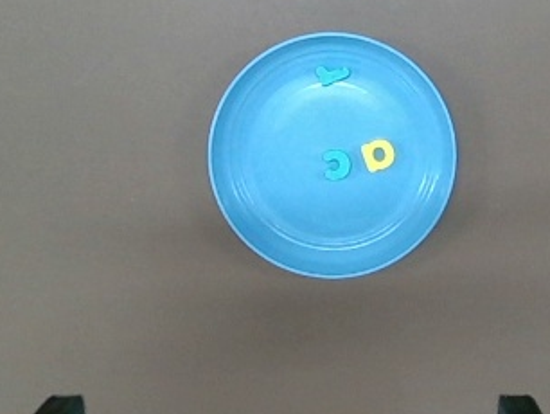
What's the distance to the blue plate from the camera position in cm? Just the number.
57.0

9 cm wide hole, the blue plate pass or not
nope

